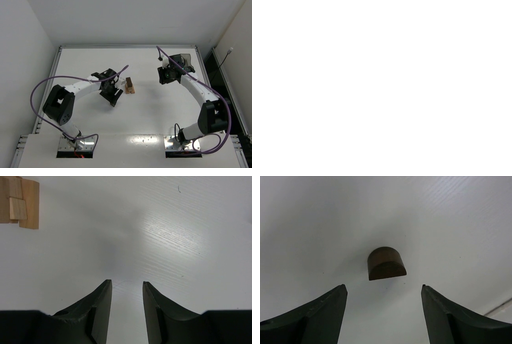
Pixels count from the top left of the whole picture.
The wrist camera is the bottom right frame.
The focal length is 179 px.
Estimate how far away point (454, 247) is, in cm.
19.0
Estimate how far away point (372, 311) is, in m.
0.23
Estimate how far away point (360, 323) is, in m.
0.24
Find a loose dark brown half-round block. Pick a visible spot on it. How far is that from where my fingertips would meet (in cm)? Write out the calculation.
Where the fingertips would meet: at (382, 288), depth: about 14.9 cm
Loose dark brown half-round block: at (386, 263), depth: about 15.5 cm
Ahead = object depth - fingertip depth = 15.5 - 14.9 = 0.6 cm
Right of the fingertips: about 0.3 cm
Down from the fingertips: about -2.1 cm
Total distance = sqrt(ahead^2 + right^2 + down^2) = sqrt(0.6^2 + 0.3^2 + (-2.1)^2) = 2.2 cm
